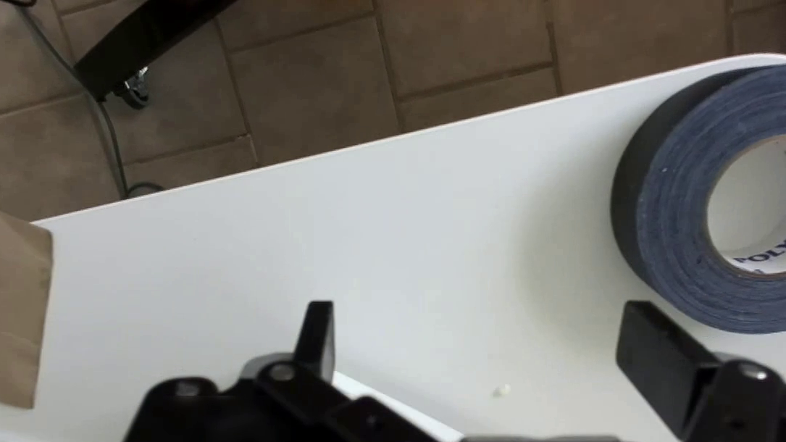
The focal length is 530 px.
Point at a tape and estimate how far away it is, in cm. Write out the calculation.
Position in the image: (753, 288)
Opposite edges: (722, 73), (722, 329)
Apparent size = 329 − 73 = 256 px
Actual size ≈ 15.0 cm
Depth = focal length × actual size / apparent size = 530 × 15.0 / 256 = 31.1 cm
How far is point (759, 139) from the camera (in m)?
0.30
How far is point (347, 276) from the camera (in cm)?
38.9
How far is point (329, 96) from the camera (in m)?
1.08
